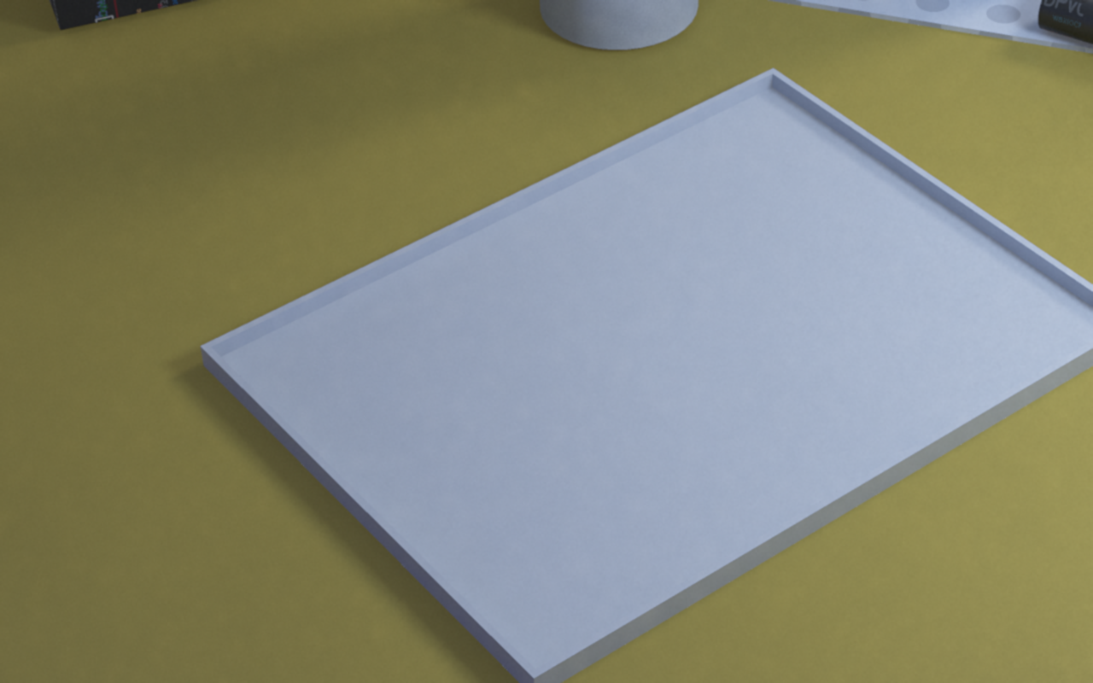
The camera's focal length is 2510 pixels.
Compute the depth of the point at (89, 29) in camera coordinates. -> About 47.6 inches
Need depth of the point at (780, 351) from the camera. -> About 39.8 inches
The point at (475, 80) from the point at (780, 351), distance? -> About 9.3 inches
